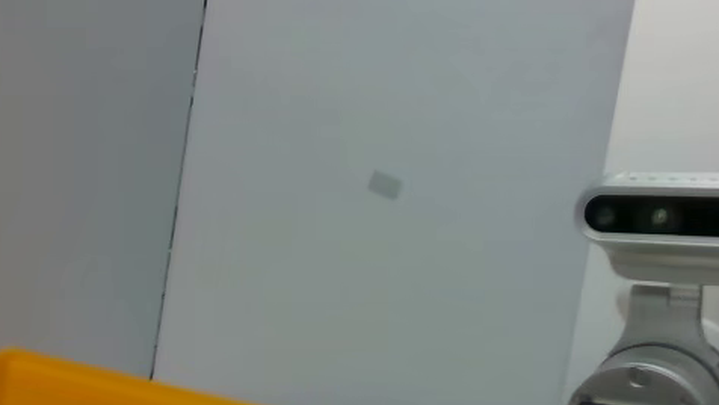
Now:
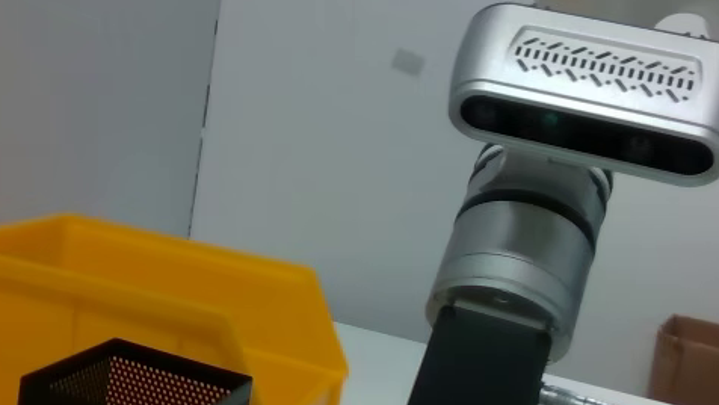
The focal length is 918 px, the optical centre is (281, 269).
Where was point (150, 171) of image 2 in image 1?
[111, 296]
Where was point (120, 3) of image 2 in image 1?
[83, 121]
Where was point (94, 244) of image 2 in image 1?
[41, 383]
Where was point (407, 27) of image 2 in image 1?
[384, 149]
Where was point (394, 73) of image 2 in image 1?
[372, 195]
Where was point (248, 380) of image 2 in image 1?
out of view
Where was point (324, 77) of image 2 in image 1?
[298, 199]
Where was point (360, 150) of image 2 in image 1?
[336, 274]
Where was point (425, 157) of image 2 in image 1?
[405, 283]
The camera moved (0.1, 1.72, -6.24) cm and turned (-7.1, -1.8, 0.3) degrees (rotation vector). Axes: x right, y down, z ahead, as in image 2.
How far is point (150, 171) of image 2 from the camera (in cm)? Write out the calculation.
In image 1: (111, 296)
Lens distortion: small
Corrected for the turn = (111, 296) rotated by (7.1, 1.8, -0.3) degrees = (140, 183)
Shift in y = 183 − 171 = 12 px
Pixels from centre = 183 − 269 = -86 px
Depth = (focal length × move down − pixels from centre × move ahead) ÷ shift = (918 × 1.72 − (-86) × (-6.24)) ÷ 12 = (1578.96 − 536.64) ÷ 12 = 1042.32 ÷ 12 = 86.9 cm
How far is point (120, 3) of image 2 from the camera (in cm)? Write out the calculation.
In image 1: (83, 121)
Lens distortion: small
Corrected for the turn = (83, 121) rotated by (7.1, 1.8, -0.3) degrees = (107, 4)
Shift in x = 107 − 120 = -13 px
Pixels from centre = 107 − 281 = -174 px
Depth = (focal length × move right − pixels from centre × move ahead) ÷ shift = (918 × 0.1 − (-174) × (-6.24)) ÷ (-13) = (91.8 − 1085.76) ÷ (-13) = -993.96 ÷ (-13) = 76.5 cm
